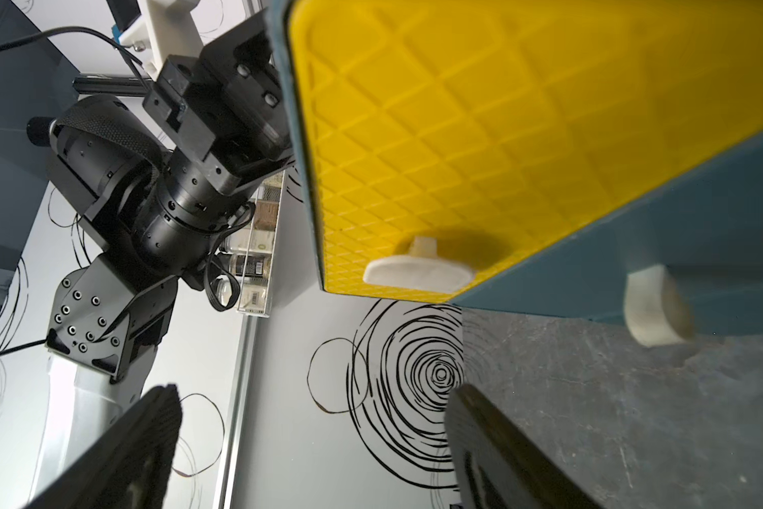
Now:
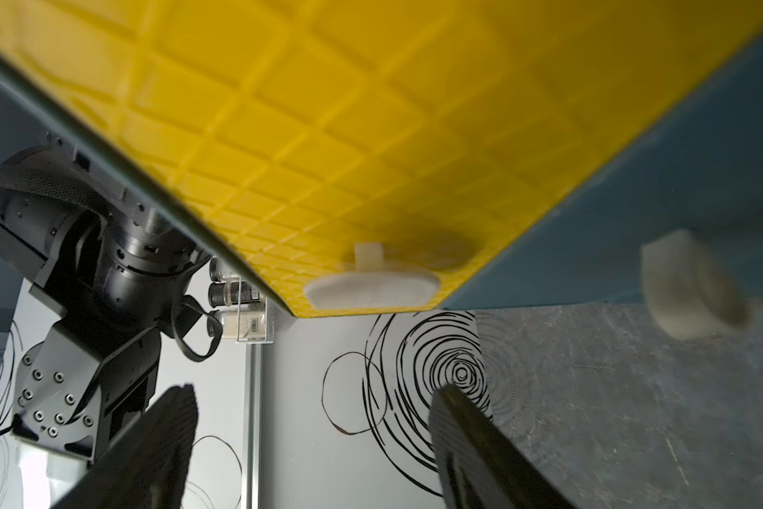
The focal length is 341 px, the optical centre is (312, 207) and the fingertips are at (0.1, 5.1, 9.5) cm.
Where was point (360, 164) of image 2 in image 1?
[456, 185]
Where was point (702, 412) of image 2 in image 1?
[654, 427]
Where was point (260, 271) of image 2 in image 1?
[327, 245]
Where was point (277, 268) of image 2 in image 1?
[340, 246]
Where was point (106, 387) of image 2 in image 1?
[134, 315]
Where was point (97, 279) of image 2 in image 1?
[138, 223]
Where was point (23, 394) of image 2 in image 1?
[60, 310]
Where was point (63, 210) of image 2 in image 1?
[121, 157]
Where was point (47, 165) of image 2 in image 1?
[112, 114]
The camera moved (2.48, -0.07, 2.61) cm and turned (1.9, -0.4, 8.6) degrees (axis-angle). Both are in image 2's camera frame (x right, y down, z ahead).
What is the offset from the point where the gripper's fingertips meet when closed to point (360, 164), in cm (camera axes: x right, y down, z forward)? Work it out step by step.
Same point in image 1: (456, 185)
Lens distortion: small
With the camera's turn undone = (456, 185) rotated by (-1.9, 0.4, -8.6) degrees = (454, 175)
Parallax in x = 454 − 360 = 94 px
Pixels from centre = 454 − 312 = 142 px
Depth = (focal length × move right − pixels from centre × move ahead) / parallax = (341 × 2.48 − 142 × 2.61) / 94 = (845.68 − 370.62) / 94 = 475.06 / 94 = 5.1 cm
Right of the camera = (x − centre x) × depth / focal length = (360 − 312) × 5.1 / 341 = 0.7 cm
Down from the camera = (y − centre y) × depth / focal length = (164 − 207) × 5.1 / 341 = -0.6 cm
From the fingertips = (right, down, depth) − fingertips = (0.7, -0.6, 5.1) − (0.1, 5.1, 9.5) = (0.6, -5.7, -4.4) cm
Is that point where the fingertips would close? no
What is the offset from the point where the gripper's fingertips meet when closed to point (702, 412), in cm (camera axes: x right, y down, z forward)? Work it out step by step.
Same point in image 1: (654, 427)
Lens distortion: small, but non-square pixels can throw off triangulation
Depth by eye ≈ 19.4 cm
Right of the camera ≈ 22.3 cm
Down from the camera ≈ 10.9 cm
From the fingertips = (right, down, depth) − fingertips = (22.3, 10.9, 19.4) − (0.1, 5.1, 9.5) = (22.2, 5.8, 9.9) cm
Is that point where the fingertips would close? no
